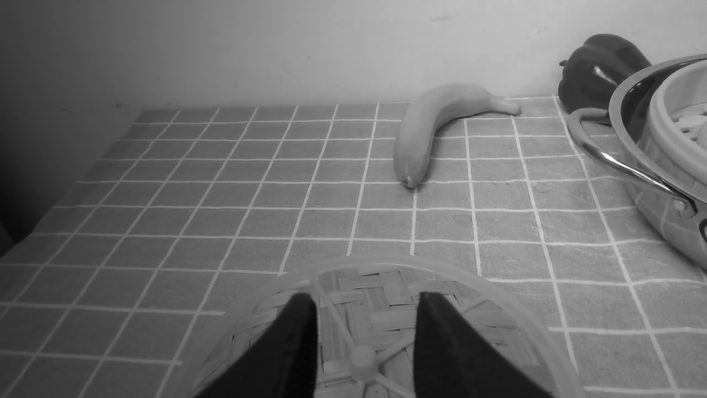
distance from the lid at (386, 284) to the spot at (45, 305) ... 9 in
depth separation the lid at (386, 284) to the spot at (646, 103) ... 3 in
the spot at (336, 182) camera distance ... 16 in
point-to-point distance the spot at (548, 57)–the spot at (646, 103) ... 5 in
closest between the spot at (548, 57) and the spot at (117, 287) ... the spot at (117, 287)
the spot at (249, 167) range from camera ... 17 in
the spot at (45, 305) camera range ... 13 in
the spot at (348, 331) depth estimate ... 11 in
